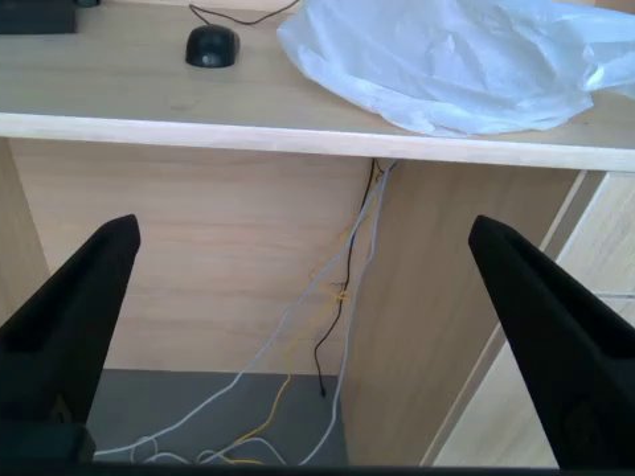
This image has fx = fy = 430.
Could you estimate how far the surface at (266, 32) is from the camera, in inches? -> About 22.2 in.
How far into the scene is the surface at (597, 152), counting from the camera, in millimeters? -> Depth: 341 mm.
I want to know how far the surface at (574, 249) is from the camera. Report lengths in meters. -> Roughly 0.412 m from the viewpoint.
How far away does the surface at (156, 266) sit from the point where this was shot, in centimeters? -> Roughly 95.3 cm.
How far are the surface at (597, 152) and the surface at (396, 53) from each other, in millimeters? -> Roughly 167 mm in a straight line.
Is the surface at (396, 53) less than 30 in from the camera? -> yep
